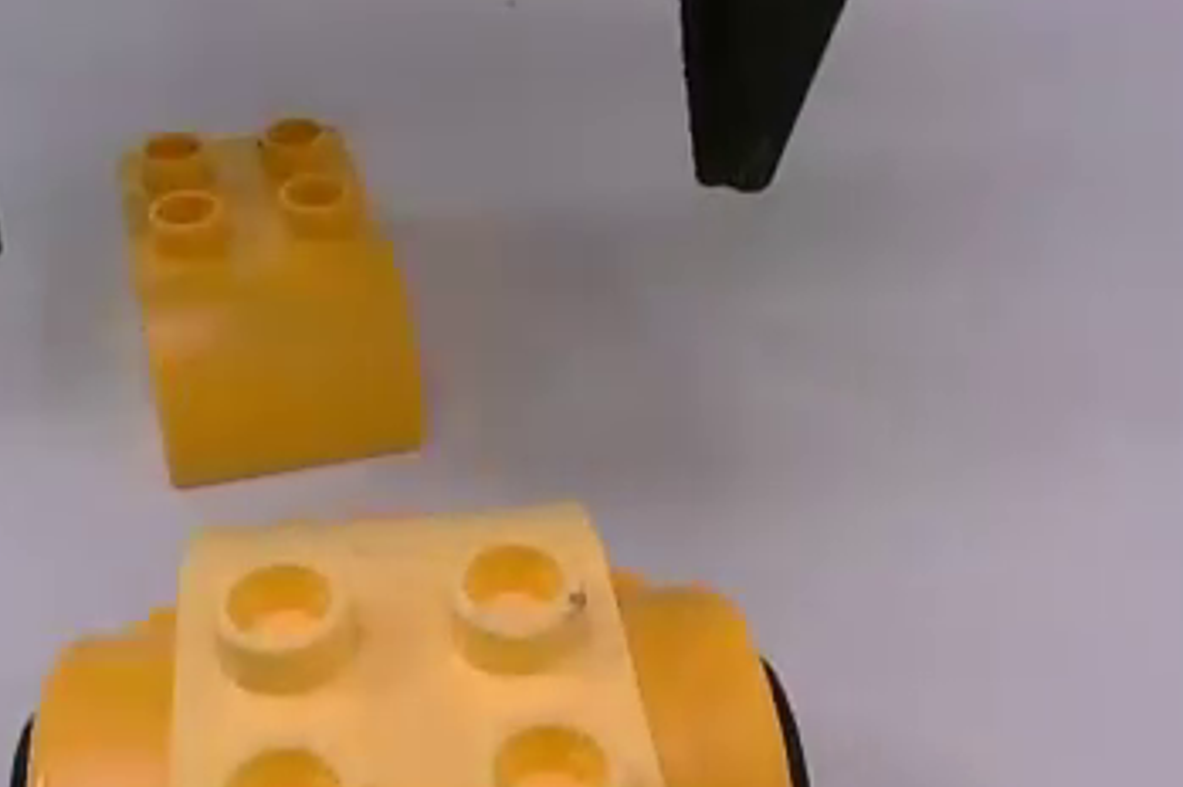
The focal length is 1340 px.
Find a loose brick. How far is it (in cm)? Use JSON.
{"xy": [279, 364], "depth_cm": 15.9}
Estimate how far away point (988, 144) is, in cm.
21.9
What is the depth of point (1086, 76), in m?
0.235
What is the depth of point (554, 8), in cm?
25.5
